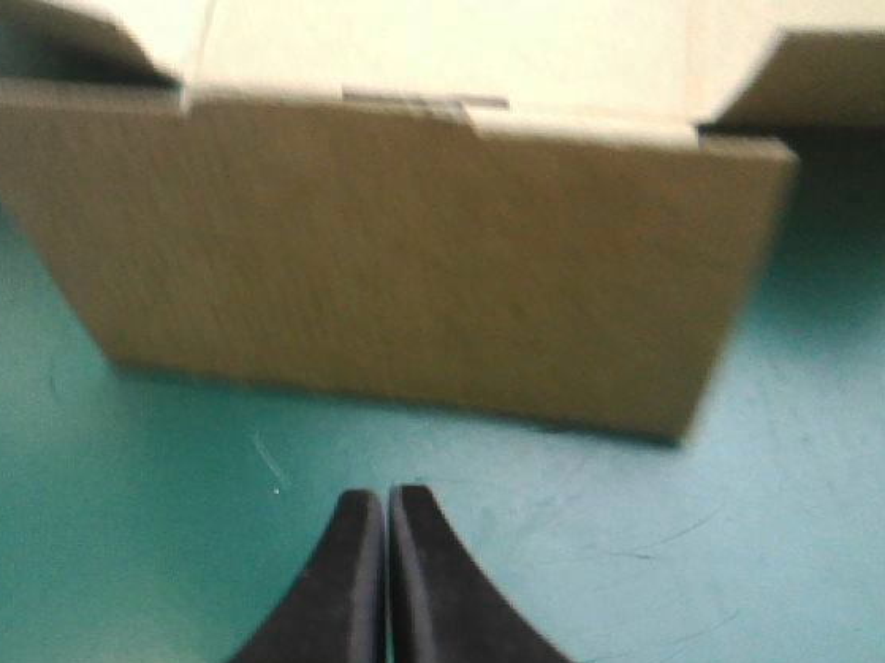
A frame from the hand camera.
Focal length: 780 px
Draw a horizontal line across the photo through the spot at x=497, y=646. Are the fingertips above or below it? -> above
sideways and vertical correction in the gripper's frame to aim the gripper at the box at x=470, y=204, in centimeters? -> 2.0 cm right; 4.0 cm up
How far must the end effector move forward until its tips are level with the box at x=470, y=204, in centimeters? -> 6.7 cm
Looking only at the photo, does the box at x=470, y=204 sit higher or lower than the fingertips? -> higher
